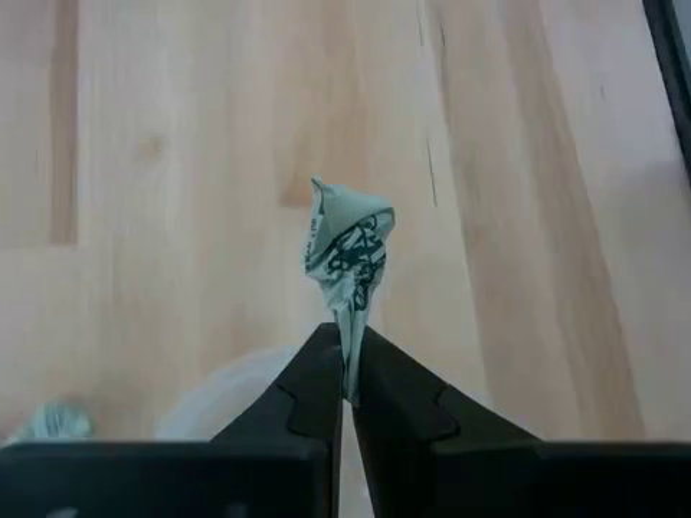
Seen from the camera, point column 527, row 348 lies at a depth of 25.1 cm.
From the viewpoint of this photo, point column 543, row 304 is 26.0 cm away.
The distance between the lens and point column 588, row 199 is 28.8 cm.
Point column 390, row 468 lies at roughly 7.3 cm from the camera.
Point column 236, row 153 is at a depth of 23.9 cm.
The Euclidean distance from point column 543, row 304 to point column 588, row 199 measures 7.6 cm.
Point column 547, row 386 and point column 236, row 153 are 20.1 cm apart.
